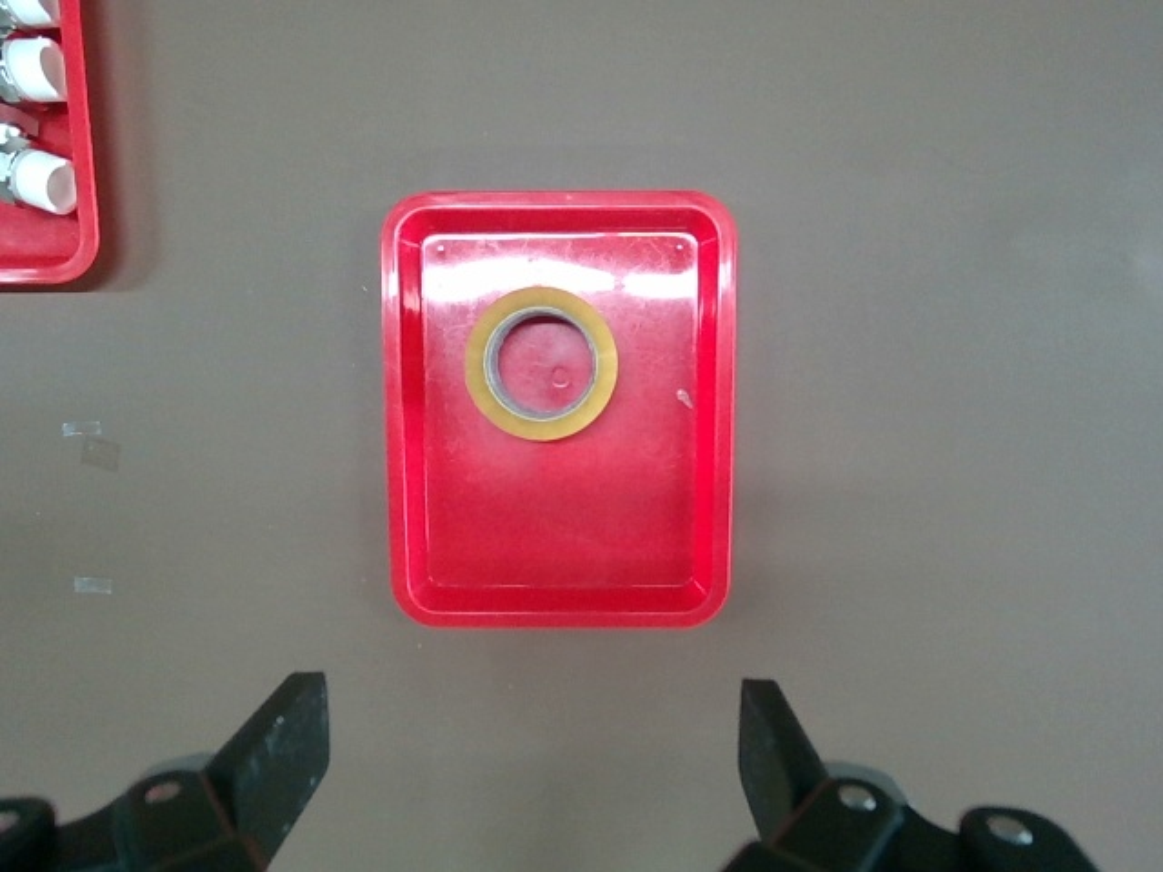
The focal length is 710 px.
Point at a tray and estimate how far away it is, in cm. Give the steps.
Pixel: (564, 527)
Endpoints: (559, 193), (559, 625)
Size in the image = 625 - 193 = 432 px
True size ~ 33.0 cm
Distance = focal length * true size / size in the image = 710 * 33.0 / 432 = 54.2 cm
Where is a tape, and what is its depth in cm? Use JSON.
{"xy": [542, 362], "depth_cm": 55.9}
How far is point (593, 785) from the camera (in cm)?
59.9
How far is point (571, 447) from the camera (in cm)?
56.6
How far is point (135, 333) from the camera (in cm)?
56.1
